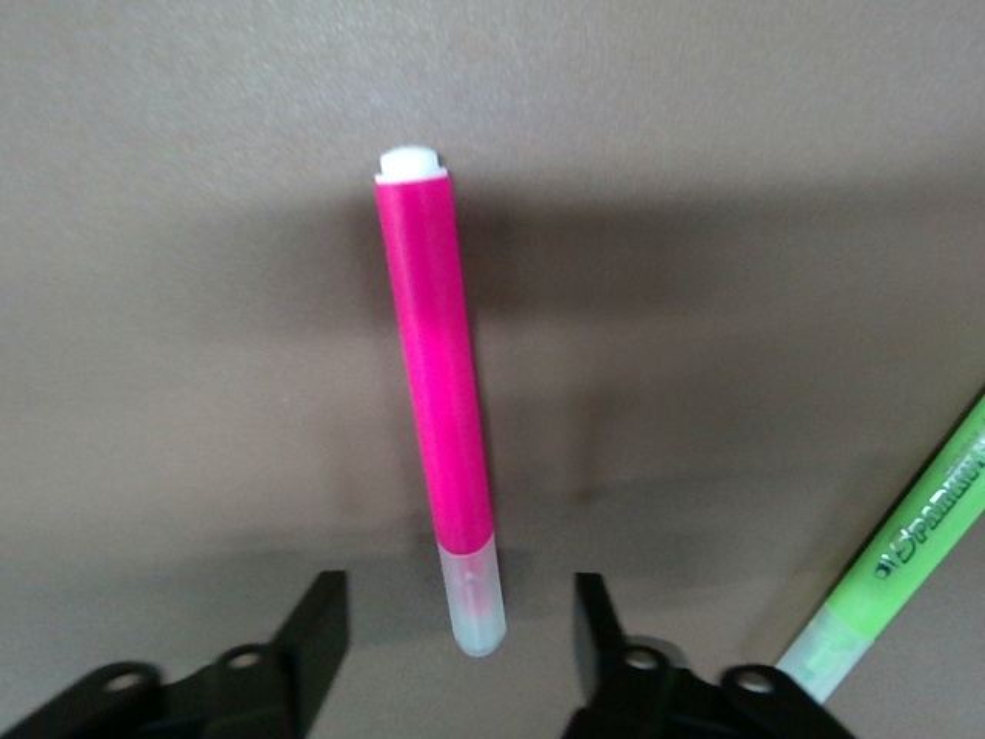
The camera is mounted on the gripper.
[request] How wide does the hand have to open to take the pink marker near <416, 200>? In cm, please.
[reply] around 1.5 cm
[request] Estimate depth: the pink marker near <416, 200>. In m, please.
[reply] around 0.121 m
